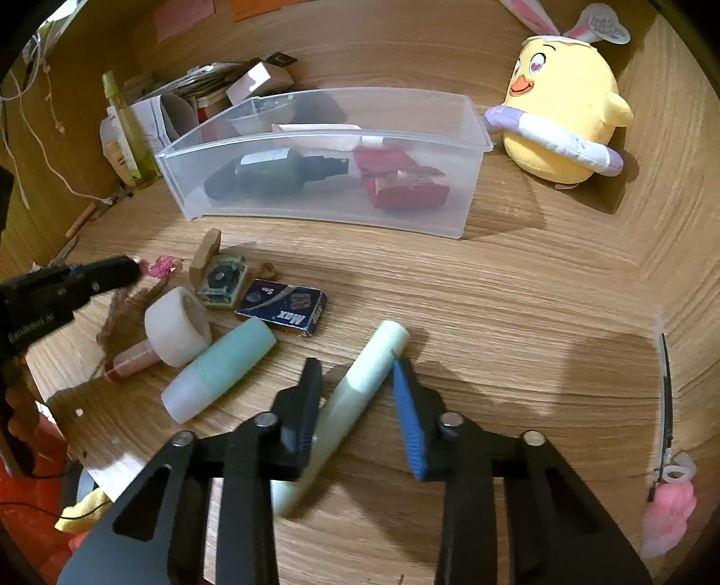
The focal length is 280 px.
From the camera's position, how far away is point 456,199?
15.6 cm

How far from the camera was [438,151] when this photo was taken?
0.13 metres

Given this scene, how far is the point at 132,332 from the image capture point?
15.6 centimetres

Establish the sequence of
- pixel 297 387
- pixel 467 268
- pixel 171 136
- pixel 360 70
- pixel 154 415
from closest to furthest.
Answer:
pixel 297 387, pixel 154 415, pixel 467 268, pixel 171 136, pixel 360 70

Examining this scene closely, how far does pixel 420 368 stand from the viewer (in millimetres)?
131

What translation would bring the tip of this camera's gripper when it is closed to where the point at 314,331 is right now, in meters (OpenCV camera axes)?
(-0.023, -0.019, 0.018)

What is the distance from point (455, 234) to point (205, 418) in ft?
0.63

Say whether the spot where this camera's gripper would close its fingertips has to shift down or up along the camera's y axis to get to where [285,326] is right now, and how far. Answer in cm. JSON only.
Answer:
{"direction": "up", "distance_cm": 2.2}

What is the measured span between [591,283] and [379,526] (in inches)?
8.09

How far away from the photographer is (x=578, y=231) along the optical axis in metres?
0.18

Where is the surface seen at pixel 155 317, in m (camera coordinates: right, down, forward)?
(-0.103, 0.010, 0.116)

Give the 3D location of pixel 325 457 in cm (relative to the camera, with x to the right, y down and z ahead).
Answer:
(-1.2, 6.5, 10.0)

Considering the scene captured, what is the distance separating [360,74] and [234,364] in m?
0.39

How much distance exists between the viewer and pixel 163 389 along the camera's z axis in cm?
12.9

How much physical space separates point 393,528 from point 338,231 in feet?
0.60

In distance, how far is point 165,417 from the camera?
11.8cm

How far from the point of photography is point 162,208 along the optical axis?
26.5 cm

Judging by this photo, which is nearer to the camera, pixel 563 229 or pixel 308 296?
pixel 308 296

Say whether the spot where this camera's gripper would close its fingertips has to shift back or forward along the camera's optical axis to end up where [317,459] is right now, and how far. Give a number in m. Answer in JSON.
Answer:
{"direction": "back", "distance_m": 0.032}

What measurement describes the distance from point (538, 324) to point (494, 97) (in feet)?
1.07

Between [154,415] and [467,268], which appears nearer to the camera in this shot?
[154,415]

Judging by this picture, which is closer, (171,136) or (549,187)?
(549,187)

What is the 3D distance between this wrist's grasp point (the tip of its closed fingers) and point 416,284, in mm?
66

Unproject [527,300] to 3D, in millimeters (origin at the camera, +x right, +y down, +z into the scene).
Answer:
(106, 1, 148)

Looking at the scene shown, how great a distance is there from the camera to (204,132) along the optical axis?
0.21 m

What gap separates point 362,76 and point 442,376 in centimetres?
39.2

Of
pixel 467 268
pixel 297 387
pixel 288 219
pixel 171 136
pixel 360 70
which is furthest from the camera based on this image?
pixel 360 70
